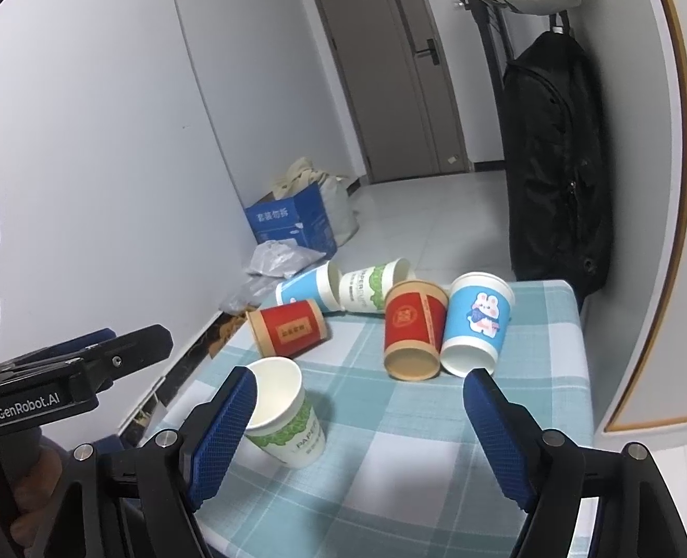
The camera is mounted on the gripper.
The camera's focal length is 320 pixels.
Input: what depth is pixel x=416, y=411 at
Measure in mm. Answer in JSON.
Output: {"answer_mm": 261}
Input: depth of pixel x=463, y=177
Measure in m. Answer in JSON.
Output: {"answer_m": 2.208}
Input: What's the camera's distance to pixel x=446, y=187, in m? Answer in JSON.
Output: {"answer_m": 2.079}
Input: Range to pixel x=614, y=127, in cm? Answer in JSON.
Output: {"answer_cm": 27.6}
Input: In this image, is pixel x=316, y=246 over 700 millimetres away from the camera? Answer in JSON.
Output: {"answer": true}
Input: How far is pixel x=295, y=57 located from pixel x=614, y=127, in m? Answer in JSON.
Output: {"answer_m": 2.144}
